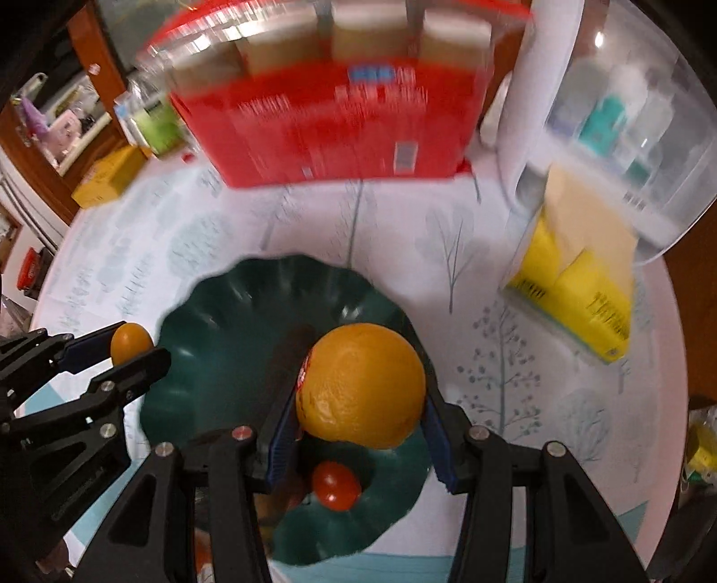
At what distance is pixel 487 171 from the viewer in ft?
0.943

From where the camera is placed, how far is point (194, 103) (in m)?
0.147

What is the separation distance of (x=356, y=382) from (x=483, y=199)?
267 millimetres

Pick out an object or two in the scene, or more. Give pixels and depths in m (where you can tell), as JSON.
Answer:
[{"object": "large orange", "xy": [360, 386], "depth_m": 0.093}, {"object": "yellow box", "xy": [578, 291], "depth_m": 0.163}, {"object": "dark elongated fruit", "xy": [294, 345], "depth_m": 0.178}, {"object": "clear-domed white case", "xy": [619, 117]}, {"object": "cherry tomato", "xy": [336, 486], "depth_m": 0.144}]

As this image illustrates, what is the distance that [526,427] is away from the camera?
18.0 centimetres

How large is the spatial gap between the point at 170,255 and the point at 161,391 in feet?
0.515

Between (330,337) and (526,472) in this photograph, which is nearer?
(526,472)

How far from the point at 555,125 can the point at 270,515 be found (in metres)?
0.335

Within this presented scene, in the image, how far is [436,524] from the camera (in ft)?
0.512

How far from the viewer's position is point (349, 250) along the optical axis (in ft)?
0.804

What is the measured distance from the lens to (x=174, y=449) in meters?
0.064

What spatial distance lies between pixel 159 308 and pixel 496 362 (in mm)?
326

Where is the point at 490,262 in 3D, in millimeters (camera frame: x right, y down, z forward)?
(123, -44, 237)

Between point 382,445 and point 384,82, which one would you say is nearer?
point 382,445

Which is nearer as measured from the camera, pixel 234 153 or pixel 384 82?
pixel 384 82

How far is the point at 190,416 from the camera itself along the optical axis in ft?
0.611

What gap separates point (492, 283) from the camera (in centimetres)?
22.9

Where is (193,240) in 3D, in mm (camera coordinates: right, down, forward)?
(-187, -77, 260)
